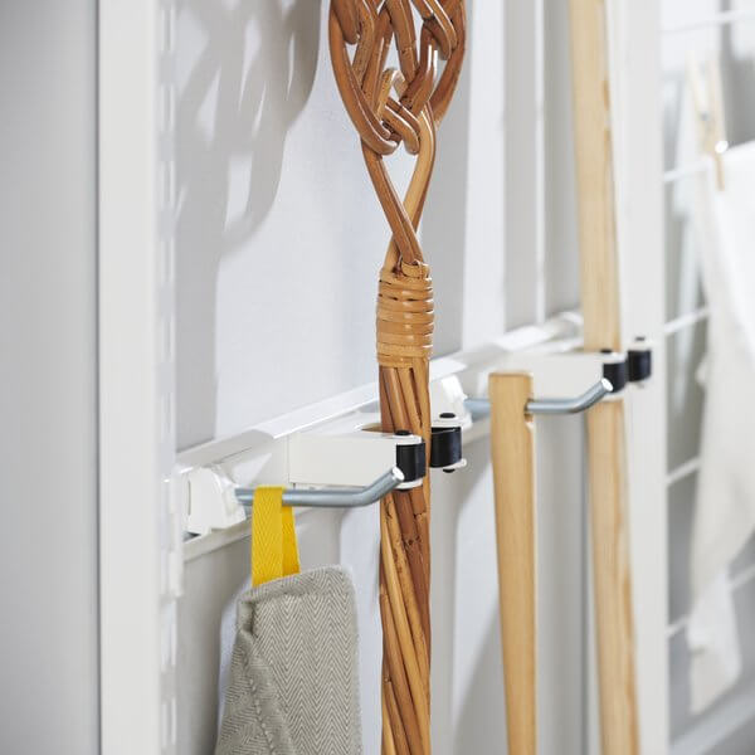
The z-distance from the camera to the yellow fabric loop seen at [272, 536] is 88.7 cm.
As far as I can tell, the black roller seen at [446, 447] is 99.1 cm from the camera.
From the lens, pixel [146, 116] is about 80.9 cm away.
Of pixel [20, 384] and pixel [478, 534], the shallower in depth is pixel [20, 384].
The yellow fabric loop seen at [272, 536] lies at a distance from the hook clip seen at [334, 493] of about 3.7 cm.
The scene depth at the hook clip seen at [334, 493] is 89.6 cm.
The photo places pixel [19, 267] at a depth of 82.9 cm.
